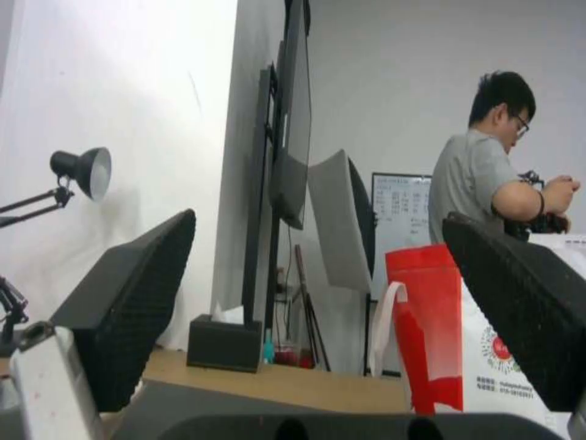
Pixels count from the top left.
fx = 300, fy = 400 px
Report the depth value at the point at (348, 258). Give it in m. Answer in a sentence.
The estimated depth of the point at (348, 258) from the camera is 1.95 meters.

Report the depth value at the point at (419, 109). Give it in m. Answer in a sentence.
The estimated depth of the point at (419, 109) from the camera is 3.12 meters.

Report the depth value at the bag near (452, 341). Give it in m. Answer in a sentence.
The estimated depth of the bag near (452, 341) from the camera is 0.38 meters.

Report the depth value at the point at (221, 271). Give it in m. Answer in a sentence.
The estimated depth of the point at (221, 271) from the camera is 1.04 meters.

